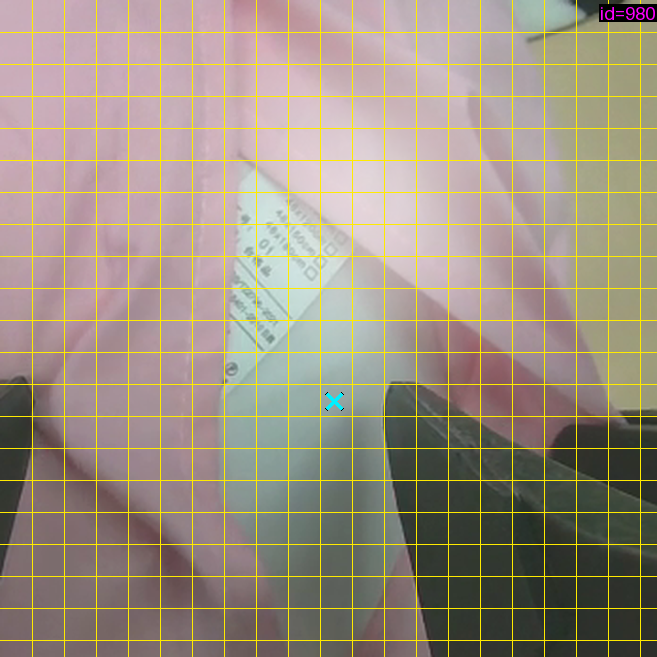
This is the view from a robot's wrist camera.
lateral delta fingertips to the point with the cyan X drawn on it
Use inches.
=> right: 1.1 inches
